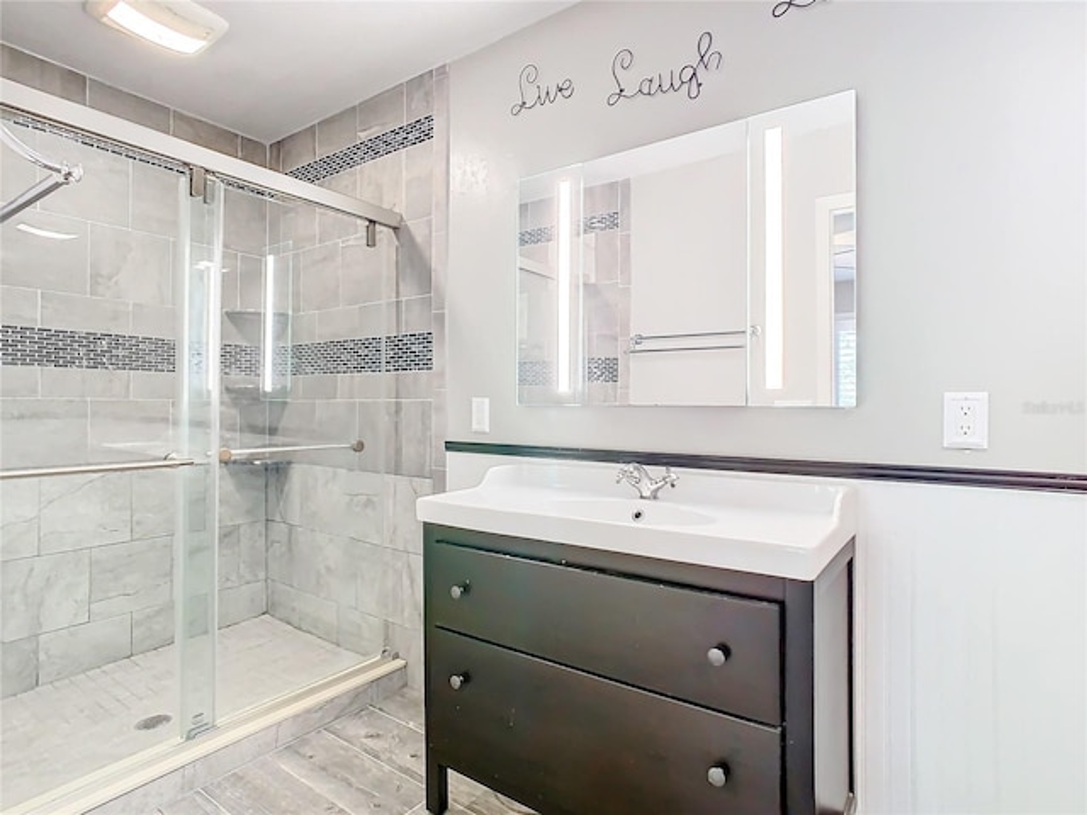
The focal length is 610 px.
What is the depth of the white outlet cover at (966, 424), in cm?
128.3
